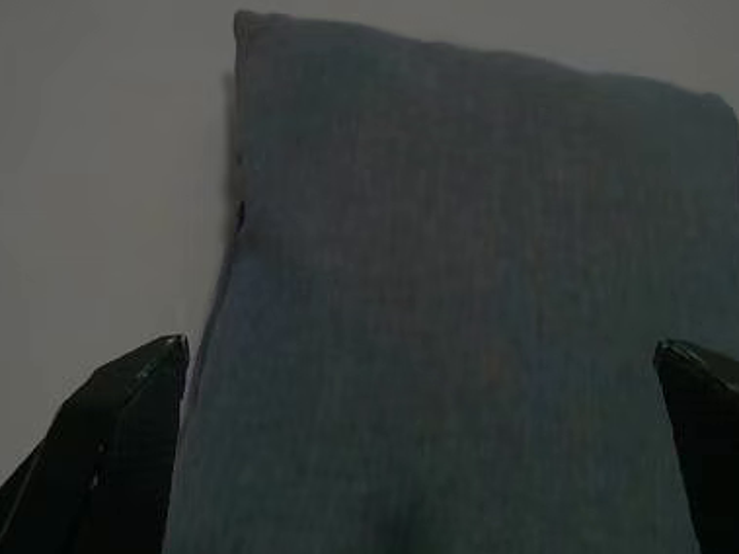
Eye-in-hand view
In the depth comparison of the point at [287, 86] and the point at [383, 336], the closer one is the point at [383, 336].
The z-distance from the camera to the point at [234, 84] is fifty-two centimetres.
The estimated depth of the point at [266, 186] from the camera is thirty-five centimetres.
From the lens, the point at [544, 381] is about twenty-eight centimetres away.
The point at [318, 100] appears at a camera distance of thirty-seven centimetres.
The point at [234, 344] has a depth from the camera of thirty centimetres.
